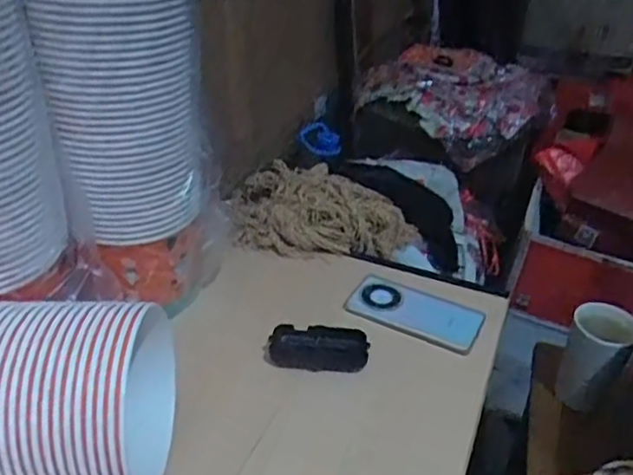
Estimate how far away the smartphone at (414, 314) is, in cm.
78.4
